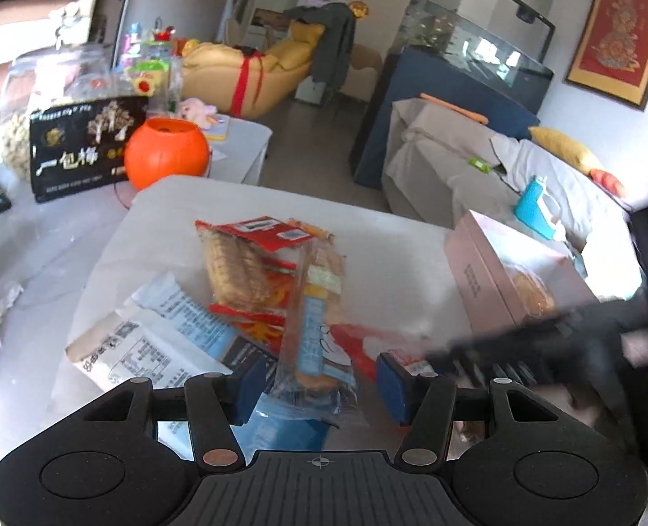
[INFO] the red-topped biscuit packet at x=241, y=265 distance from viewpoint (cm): 23.1
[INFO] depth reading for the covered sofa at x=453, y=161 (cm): 137.2
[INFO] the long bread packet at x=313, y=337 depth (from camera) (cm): 17.7
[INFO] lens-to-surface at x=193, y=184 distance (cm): 37.2
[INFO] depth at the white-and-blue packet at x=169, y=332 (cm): 17.4
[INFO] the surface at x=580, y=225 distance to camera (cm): 109.2
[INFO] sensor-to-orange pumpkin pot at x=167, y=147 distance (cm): 47.3
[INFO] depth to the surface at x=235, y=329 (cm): 19.4
